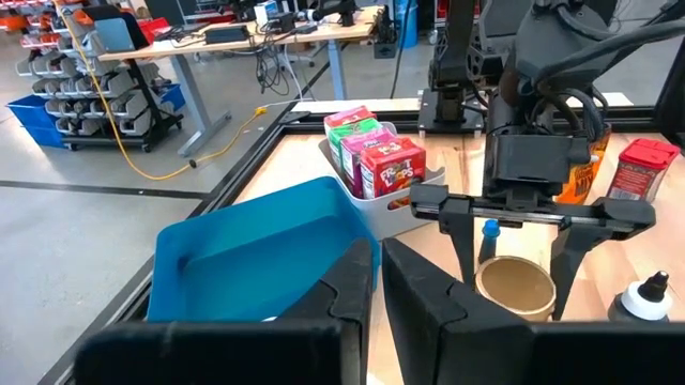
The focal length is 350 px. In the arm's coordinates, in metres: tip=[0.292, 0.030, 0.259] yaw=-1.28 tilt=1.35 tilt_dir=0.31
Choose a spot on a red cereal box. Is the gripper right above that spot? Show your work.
Red cereal box: pixel (393, 160)
Where the gripper would land: below the picture
Error right in the picture ≈ 0.035 m
Error up in the picture ≈ 0.298 m
Picture right, in the arm's axes = (cos(yaw), sin(yaw)) = (cos(-1.28), sin(-1.28)) = (0.287, -0.958)
Picture up, in the arm's axes = (-sin(yaw), cos(yaw)) = (0.958, 0.287)
Move = error right × picture right + error up × picture up = 0.035 × (0.287, -0.958) + 0.298 × (0.958, 0.287) = (0.296, 0.052) m
Target = tip + move = (0.292, 0.030) + (0.296, 0.052) = (0.588, 0.082) m
Distance to move = √(0.296² + 0.052²) = 0.301 m
Lined up (within 0.02 m)? 0.301 ≥ 0.02, so no
